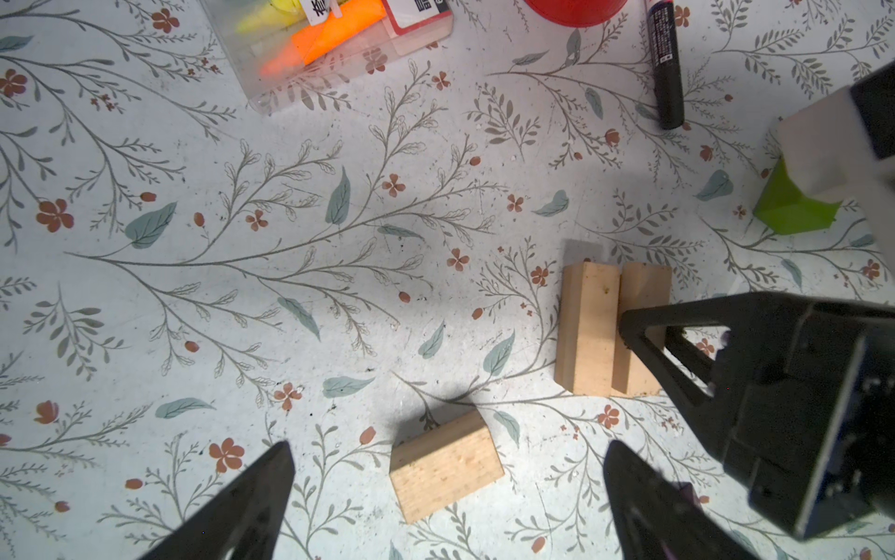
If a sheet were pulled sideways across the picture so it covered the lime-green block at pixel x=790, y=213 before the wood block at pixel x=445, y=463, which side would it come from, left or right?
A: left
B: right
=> B
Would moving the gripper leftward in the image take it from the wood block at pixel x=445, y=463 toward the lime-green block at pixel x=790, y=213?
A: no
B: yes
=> A
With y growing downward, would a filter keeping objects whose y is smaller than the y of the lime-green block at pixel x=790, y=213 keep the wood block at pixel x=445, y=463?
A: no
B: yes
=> A
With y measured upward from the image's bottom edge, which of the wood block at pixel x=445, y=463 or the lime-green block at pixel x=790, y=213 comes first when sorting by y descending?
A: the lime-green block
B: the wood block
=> A
